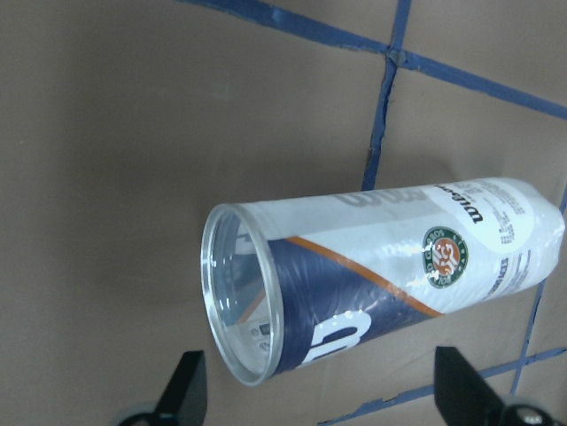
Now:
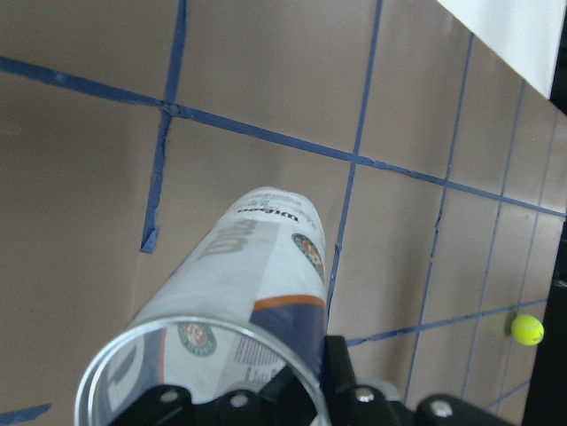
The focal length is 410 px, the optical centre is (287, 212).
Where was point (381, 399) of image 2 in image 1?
on the gripper
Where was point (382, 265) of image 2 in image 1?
out of view
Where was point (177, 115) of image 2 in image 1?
[403, 66]
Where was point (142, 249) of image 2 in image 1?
hidden
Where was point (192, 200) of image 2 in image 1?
[410, 181]
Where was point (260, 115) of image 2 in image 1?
[494, 64]
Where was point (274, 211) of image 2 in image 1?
moved
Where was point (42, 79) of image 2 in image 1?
[257, 18]
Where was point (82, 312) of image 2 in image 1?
hidden
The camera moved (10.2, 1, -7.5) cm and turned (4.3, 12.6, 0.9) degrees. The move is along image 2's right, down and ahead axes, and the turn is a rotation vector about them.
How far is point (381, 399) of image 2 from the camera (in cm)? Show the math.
Match in image 1: it moves with the camera, so can't triangulate
Depth ~ 11.2 cm
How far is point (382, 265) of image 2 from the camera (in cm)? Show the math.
Match in image 1: out of view, so can't triangulate
Depth ~ 57.2 cm
